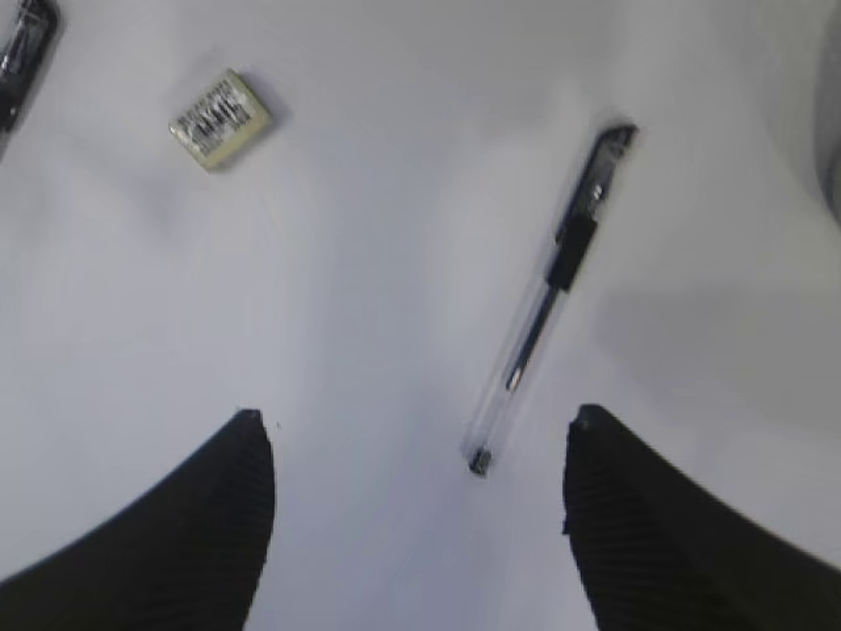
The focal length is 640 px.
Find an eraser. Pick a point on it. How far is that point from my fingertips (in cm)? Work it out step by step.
Where the fingertips would meet: at (417, 426), depth ≈ 12.1 cm
Eraser: at (222, 118), depth ≈ 24.1 cm
Ahead = object depth - fingertip depth = 24.1 - 12.1 = 12.0 cm
Right of the fingertips ≈ -7.3 cm
Down from the fingertips ≈ -8.9 cm
Straight-line distance = sqrt(ahead^2 + right^2 + down^2) = sqrt(12.0^2 + (-7.3)^2 + (-8.9)^2) = 16.6 cm
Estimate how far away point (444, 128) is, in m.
0.256
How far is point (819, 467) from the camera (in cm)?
28.4
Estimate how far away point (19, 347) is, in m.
0.261
